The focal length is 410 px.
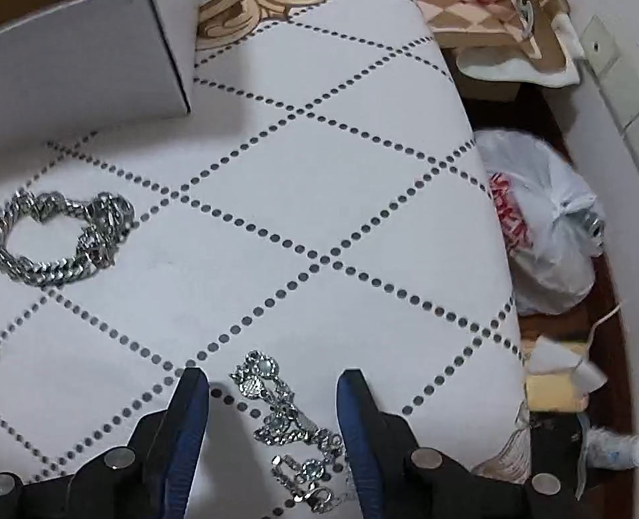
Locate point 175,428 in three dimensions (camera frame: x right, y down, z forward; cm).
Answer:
(-3.3, 4.0, 8.6)

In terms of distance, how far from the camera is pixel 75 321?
5.22 inches

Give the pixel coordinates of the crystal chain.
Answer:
(287, 436)

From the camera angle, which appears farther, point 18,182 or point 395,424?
point 18,182

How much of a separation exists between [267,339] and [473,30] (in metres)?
0.584

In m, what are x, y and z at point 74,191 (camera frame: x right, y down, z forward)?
(-0.104, -0.031, 0.152)

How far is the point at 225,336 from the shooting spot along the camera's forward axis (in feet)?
0.439

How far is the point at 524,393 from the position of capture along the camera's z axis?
132mm

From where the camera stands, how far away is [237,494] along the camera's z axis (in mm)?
115

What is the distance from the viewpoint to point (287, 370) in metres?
0.131

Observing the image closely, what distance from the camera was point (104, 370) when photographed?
0.417ft

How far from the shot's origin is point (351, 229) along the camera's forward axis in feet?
0.489

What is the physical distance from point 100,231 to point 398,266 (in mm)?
114

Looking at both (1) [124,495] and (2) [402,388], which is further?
(2) [402,388]

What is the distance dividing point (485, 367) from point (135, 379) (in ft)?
0.401

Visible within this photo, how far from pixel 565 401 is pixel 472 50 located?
511mm

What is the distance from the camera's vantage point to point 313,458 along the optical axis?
121mm

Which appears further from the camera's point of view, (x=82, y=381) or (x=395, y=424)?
(x=82, y=381)
